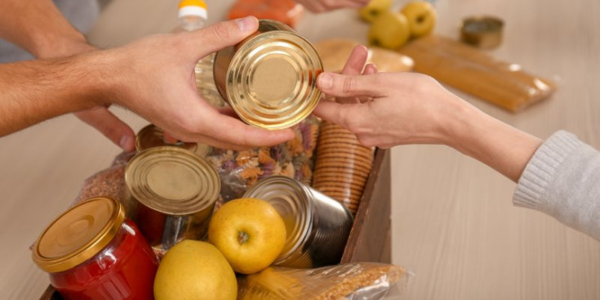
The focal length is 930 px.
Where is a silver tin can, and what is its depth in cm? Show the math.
Pixel: (306, 222)
Opposite edges: (268, 177), (339, 262)
Size in pixels = √((339 - 268)² + (262 - 177)²) = 111 px
Physical size ≈ 10.4 cm
Distance = focal length · physical size / size in pixels = 930 · 10.4 / 111 = 87.1 cm
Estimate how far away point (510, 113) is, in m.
1.224
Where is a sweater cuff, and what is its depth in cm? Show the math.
Pixel: (543, 169)
Opposite edges: (518, 205), (567, 132)
Size in pixels = √((567 - 518)² + (205 - 132)²) = 88 px
Physical size ≈ 7.9 cm
Distance = focal length · physical size / size in pixels = 930 · 7.9 / 88 = 83.5 cm
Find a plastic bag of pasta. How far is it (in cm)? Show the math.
Pixel: (267, 161)
Opposite edges: (220, 176), (316, 145)
Size in pixels = √((316 - 220)² + (176 - 145)²) = 101 px
Physical size ≈ 10.4 cm
Distance = focal length · physical size / size in pixels = 930 · 10.4 / 101 = 95.8 cm
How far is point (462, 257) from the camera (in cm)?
100.6
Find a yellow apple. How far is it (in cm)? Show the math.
Pixel: (247, 234)
Opposite edges: (216, 211), (277, 256)
Size in pixels = √((277 - 216)² + (256 - 211)²) = 76 px
Physical size ≈ 6.7 cm
Distance = focal length · physical size / size in pixels = 930 · 6.7 / 76 = 82.0 cm
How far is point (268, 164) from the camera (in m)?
0.948
